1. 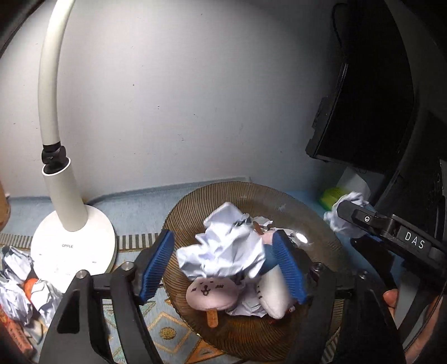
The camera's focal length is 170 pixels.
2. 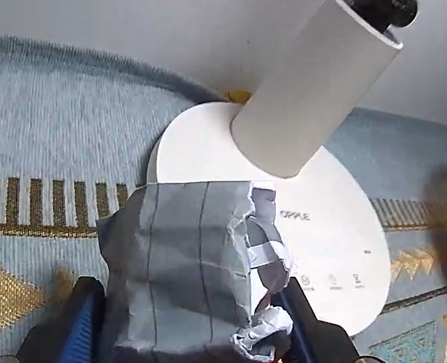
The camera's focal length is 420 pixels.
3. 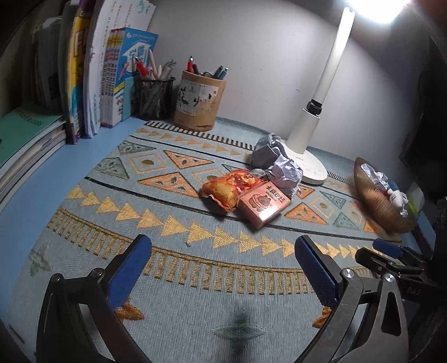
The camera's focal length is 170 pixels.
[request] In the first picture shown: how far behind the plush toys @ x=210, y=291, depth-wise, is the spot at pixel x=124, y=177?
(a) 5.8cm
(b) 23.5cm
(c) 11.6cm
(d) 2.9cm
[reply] (c) 11.6cm
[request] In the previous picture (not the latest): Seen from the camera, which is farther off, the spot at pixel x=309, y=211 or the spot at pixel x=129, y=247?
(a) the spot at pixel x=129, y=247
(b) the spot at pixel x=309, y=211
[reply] (b) the spot at pixel x=309, y=211
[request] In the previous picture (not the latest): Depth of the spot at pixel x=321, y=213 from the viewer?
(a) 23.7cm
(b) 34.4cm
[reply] (a) 23.7cm
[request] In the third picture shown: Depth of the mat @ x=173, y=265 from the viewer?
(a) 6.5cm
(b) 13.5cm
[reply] (b) 13.5cm
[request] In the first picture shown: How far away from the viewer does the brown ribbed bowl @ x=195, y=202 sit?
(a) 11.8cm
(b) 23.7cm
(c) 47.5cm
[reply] (b) 23.7cm
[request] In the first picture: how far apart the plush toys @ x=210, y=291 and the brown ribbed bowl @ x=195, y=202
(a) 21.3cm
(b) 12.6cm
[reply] (b) 12.6cm
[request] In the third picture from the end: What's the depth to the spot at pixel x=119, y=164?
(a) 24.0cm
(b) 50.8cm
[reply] (a) 24.0cm
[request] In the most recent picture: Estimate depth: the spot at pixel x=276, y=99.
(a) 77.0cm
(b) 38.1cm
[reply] (b) 38.1cm
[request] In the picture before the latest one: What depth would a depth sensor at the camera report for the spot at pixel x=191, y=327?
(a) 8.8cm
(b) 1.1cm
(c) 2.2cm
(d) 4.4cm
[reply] (a) 8.8cm
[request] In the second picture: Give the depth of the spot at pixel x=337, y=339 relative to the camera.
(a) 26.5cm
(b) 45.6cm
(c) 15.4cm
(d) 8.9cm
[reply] (d) 8.9cm
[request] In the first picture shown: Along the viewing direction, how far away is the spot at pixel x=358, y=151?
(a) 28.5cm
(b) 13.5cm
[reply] (a) 28.5cm
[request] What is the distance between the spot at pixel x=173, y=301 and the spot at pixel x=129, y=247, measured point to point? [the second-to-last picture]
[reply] 1.9cm
